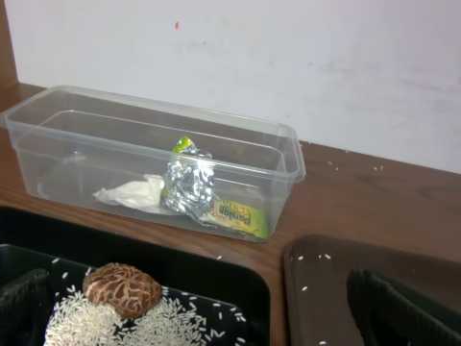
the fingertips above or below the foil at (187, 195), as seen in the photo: below
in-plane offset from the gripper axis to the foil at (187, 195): left by 15 mm, then down by 94 mm
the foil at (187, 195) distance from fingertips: 237 mm
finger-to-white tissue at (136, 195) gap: 258 mm
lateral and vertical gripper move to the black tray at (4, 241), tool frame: left by 188 mm, then down by 115 mm
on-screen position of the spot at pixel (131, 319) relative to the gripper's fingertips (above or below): below
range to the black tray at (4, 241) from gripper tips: 275 mm
